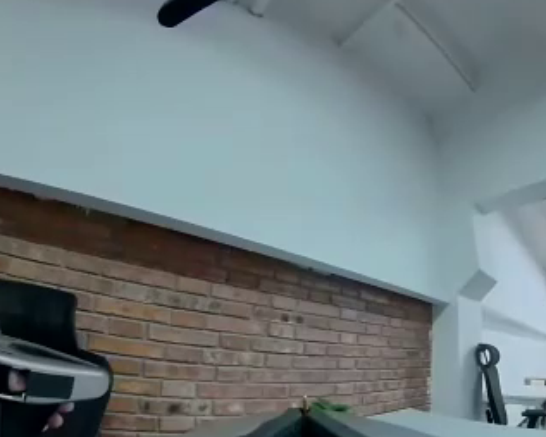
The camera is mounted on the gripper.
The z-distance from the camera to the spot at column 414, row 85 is 76.9 in.
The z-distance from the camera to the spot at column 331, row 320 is 42.2 in.
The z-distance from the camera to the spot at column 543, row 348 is 110.0 in.
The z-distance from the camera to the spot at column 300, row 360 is 36.7 in.
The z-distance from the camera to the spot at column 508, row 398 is 43.8 in.
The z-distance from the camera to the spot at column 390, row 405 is 40.9 in.
